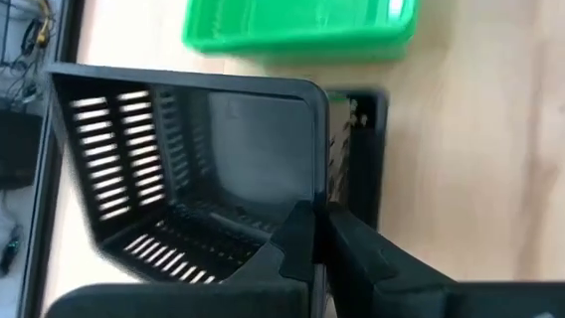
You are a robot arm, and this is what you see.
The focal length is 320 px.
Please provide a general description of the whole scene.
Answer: A black plastic basket with slotted sides is at the gripper's fingers, with another black object partly visible behind it. A bright green plastic container lies at the top of the view. Some cables and dark equipment can be seen beyond the edge of the table at the left.
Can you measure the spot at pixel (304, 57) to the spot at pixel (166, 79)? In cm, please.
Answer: 15.2
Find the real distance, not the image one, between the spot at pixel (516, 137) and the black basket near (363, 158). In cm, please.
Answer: 9.1
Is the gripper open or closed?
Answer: The gripper is closed, with its fingers together at the rim of the black basket.
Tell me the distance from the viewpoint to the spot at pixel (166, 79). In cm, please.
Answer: 12.6
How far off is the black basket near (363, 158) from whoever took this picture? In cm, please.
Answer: 21.4
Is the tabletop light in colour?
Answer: Yes, it is light.
